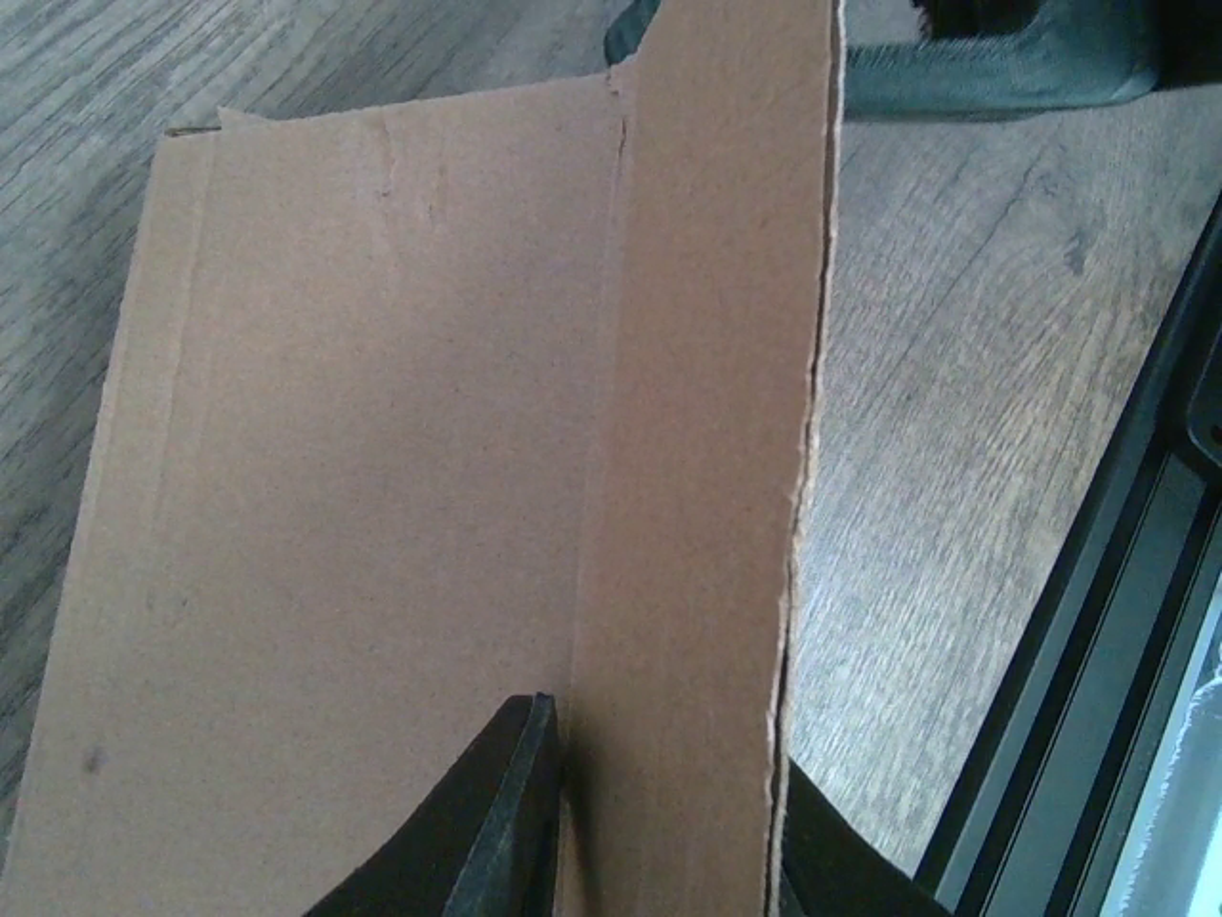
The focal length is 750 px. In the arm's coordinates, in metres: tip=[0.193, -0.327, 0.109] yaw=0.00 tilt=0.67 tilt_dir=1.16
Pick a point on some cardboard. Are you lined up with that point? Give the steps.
Cardboard: pixel (451, 444)
Where the gripper would land if lowered straight down: (623, 737)
Error right in the picture: about -0.022 m
Error up in the picture: about 0.039 m
Picture right, in the arm's axes = (cos(yaw), sin(yaw)) = (cos(0.00), sin(0.00)) = (1.000, 0.000)
Picture up, in the arm's axes = (-sin(yaw), cos(yaw)) = (0.000, 1.000)
Move = error right * picture right + error up * picture up = -0.022 * (1.000, 0.000) + 0.039 * (0.000, 1.000) = (-0.022, 0.039) m
Target = tip + move = (0.193, -0.327) + (-0.022, 0.039) = (0.171, -0.288) m
Distance to move = sqrt((-0.022)^2 + 0.039^2) = 0.045 m
Lined up (within 0.02 m)? 0.045 >= 0.02, so no
